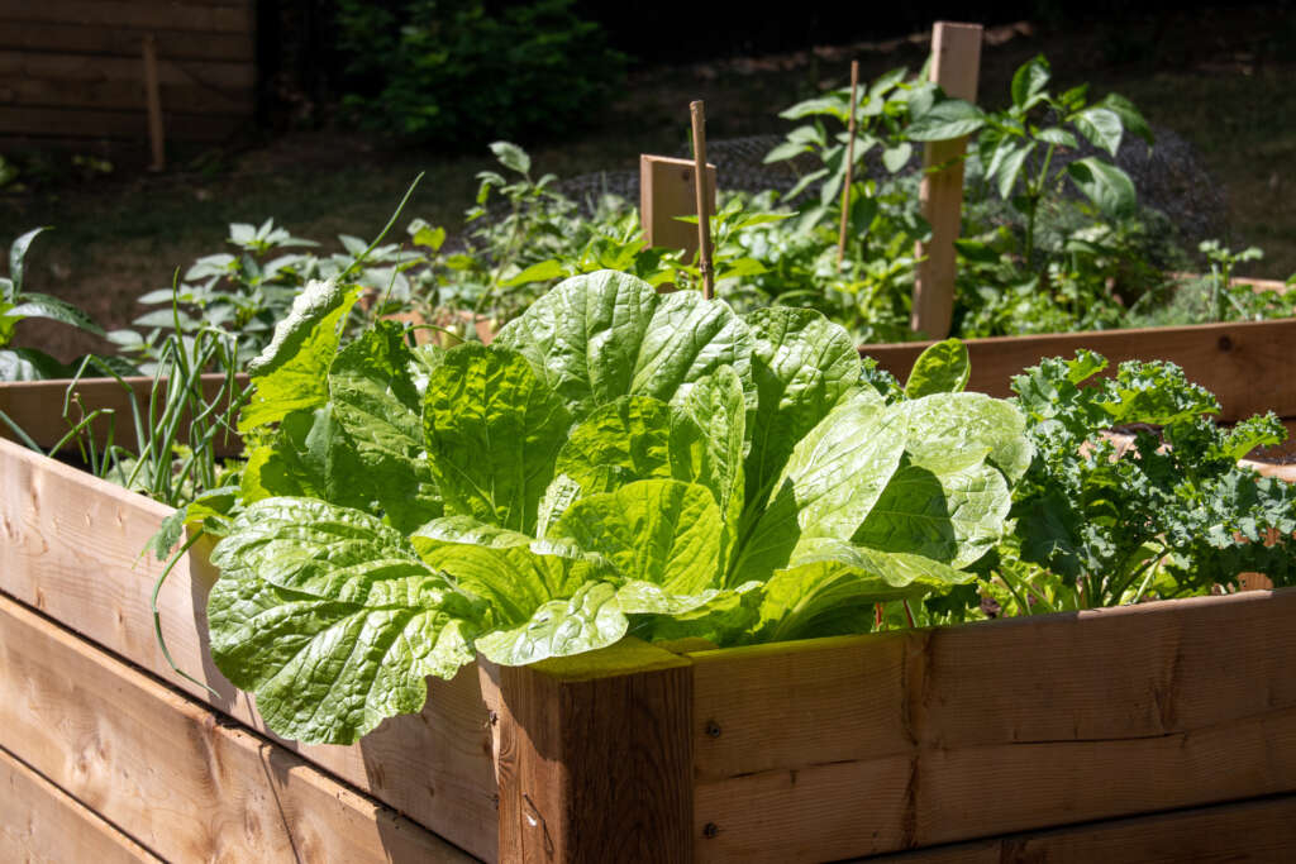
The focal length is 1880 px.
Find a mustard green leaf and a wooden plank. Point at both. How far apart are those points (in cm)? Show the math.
Mustard green leaf: pixel (492, 435), depth ≈ 145.9 cm
Wooden plank: pixel (943, 181), depth ≈ 316.0 cm
Difference in the image plane ≈ 75.0 cm
Depth difference = 316.0 - 145.9 = 170.1 cm
Total distance = √(difference in the image plane² + depth difference²) = √(75.0² + 170.1²) = 185.9 cm
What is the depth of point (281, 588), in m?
1.38
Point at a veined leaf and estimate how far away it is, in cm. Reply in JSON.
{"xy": [329, 617], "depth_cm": 138.0}
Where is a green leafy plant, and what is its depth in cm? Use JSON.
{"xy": [577, 492], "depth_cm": 139.1}
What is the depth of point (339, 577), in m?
1.36
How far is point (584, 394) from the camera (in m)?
1.51
